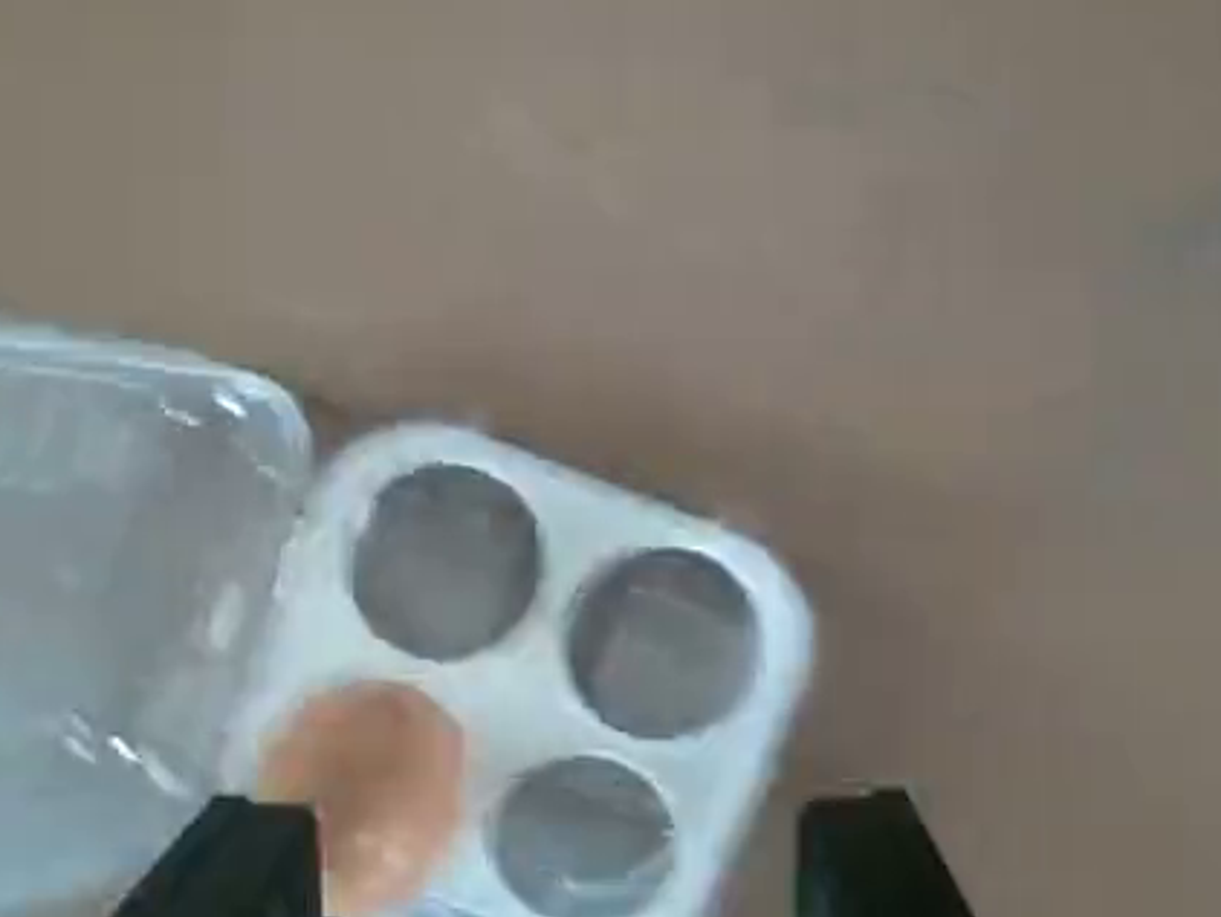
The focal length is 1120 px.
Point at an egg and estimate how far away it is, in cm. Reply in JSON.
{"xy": [374, 756], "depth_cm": 20.9}
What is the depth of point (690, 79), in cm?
23.9
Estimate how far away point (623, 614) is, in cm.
25.2
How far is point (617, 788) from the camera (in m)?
0.235
